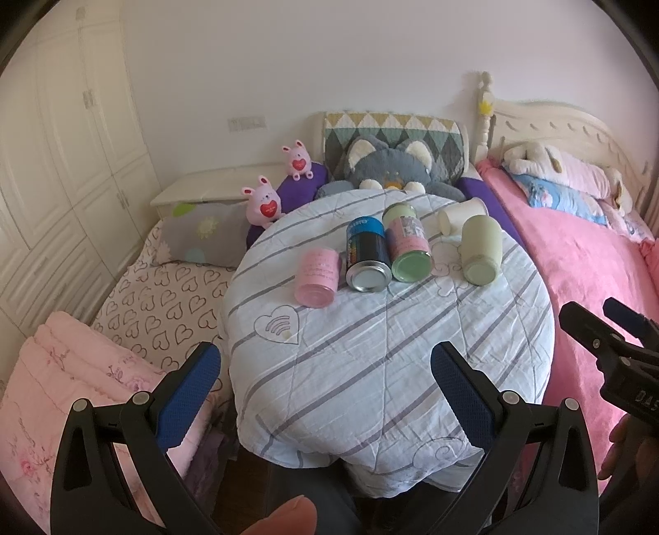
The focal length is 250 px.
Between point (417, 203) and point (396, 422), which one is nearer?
point (396, 422)

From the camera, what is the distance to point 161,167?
5.029 feet

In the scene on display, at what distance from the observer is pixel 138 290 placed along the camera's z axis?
1009 mm

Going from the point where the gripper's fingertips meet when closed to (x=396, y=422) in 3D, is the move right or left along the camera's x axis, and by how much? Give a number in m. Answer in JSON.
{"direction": "right", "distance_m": 0.079}

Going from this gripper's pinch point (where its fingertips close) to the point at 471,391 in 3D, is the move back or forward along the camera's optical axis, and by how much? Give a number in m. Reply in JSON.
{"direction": "back", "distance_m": 0.058}

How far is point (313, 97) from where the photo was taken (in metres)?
1.09

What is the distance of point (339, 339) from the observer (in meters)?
0.31

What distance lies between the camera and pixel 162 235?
1140 millimetres

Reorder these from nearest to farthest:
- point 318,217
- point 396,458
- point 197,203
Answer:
point 396,458, point 318,217, point 197,203

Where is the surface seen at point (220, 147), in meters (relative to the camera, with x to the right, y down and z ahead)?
(-0.659, -0.785, 1.388)

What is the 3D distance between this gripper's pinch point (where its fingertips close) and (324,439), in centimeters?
18.0

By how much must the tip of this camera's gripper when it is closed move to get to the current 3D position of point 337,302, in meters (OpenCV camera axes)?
(0.020, 0.010, 0.226)

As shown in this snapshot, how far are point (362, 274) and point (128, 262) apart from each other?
187.7cm

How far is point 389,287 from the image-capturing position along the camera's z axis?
0.37 meters

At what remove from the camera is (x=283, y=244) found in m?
0.46

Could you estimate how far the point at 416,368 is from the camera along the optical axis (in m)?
0.27

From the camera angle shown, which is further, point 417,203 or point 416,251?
point 417,203

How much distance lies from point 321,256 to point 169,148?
1.75 metres

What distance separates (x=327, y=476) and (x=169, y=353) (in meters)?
0.72

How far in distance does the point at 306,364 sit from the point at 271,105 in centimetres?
136.2

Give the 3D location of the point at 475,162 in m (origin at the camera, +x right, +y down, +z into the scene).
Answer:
(0.795, -0.568, 1.072)

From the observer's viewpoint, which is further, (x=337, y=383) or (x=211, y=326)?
(x=211, y=326)

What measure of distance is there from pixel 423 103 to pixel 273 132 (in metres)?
0.83

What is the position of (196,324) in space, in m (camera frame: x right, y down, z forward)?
(-0.478, 0.205, 0.859)

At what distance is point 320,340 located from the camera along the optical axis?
314 millimetres

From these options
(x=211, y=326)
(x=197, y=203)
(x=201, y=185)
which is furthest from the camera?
(x=201, y=185)

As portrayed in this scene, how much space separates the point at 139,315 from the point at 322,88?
1.40m
